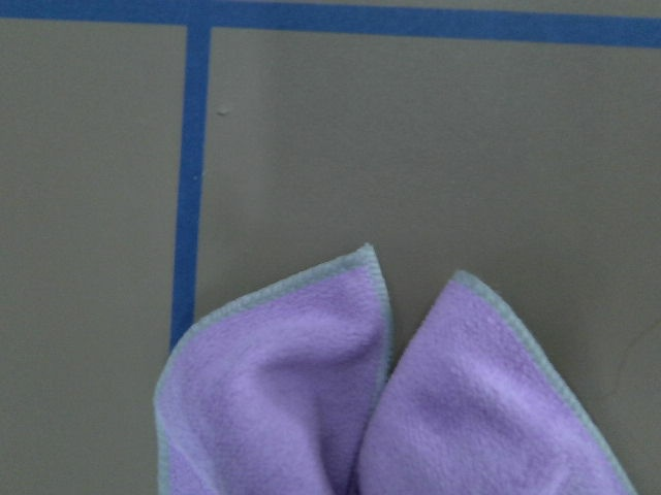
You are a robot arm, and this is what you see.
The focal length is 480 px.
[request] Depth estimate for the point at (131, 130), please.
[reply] 19.6 cm from the camera.
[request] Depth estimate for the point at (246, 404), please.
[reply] 15.9 cm from the camera.
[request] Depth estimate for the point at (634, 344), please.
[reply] 17.7 cm from the camera.
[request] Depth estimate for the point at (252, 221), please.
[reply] 19.3 cm from the camera.
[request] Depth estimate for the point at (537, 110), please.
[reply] 17.2 cm from the camera.
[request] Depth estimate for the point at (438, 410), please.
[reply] 15.8 cm from the camera.
